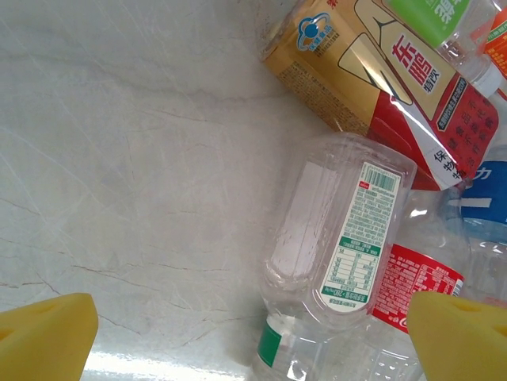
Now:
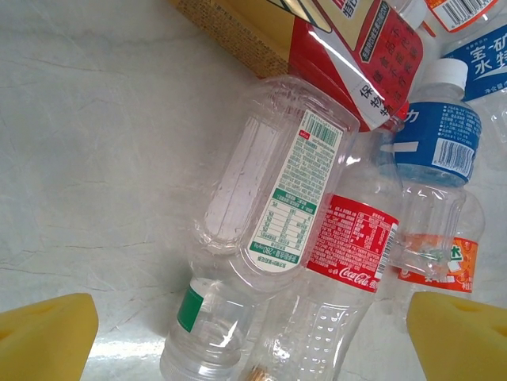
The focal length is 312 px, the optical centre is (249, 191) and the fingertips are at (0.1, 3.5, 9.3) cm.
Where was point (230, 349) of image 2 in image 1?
out of view
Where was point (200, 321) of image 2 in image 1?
[278, 355]
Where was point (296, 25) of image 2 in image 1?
[380, 97]
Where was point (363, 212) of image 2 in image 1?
[426, 264]
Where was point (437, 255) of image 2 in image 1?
out of view
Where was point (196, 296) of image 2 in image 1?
[274, 334]
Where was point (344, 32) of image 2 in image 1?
[424, 104]
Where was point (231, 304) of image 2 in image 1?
[305, 341]
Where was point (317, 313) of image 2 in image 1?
[375, 359]
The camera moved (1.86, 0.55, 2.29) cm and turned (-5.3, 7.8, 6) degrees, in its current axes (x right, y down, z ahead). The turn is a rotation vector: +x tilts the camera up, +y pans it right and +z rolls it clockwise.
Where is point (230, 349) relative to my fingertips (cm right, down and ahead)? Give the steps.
Match in image 1: out of view, so can't triangulate
Depth by eye: about 16.3 cm
Right of the camera = (x - centre x) * depth / focal length = (230 - 249) * 16.3 / 312 = -1.0 cm
Down from the camera = (y - centre y) * depth / focal length = (349 - 191) * 16.3 / 312 = 8.3 cm
From the fingertips = (right, down, depth) - fingertips = (-1.0, 8.3, 16.3) - (0.1, 3.5, 9.3) = (-1.1, 4.8, 7.0) cm
Is that point where the fingertips would close? no
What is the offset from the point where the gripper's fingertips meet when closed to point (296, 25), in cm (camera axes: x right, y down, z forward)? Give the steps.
Match in image 1: (380, 97)
Lens distortion: small
Without the rotation = (380, 97) rotated by (5.3, -7.8, -6) degrees = (324, 59)
Shift in y = 59 - 25 = 34 px
Pixels from centre = 59 - 191 = -132 px
Depth = (focal length * move down - pixels from centre * move ahead) / shift = (312 * 0.55 - (-132) * 2.29) / 34 = (171.6 - (-302.28)) / 34 = 473.88 / 34 = 13.9 cm
Right of the camera = (x - centre x) * depth / focal length = (296 - 249) * 13.9 / 312 = 2.1 cm
Down from the camera = (y - centre y) * depth / focal length = (25 - 191) * 13.9 / 312 = -7.4 cm
From the fingertips = (right, down, depth) - fingertips = (2.1, -7.4, 13.9) - (0.1, 3.5, 9.3) = (2.0, -10.9, 4.6) cm
Is that point where the fingertips would close? no
